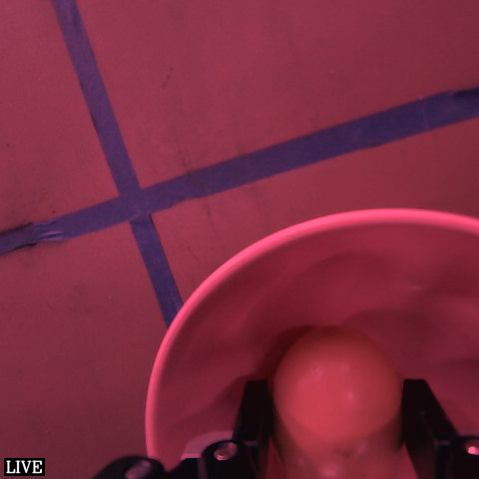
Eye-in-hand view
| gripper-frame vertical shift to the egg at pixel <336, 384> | 19 mm up |
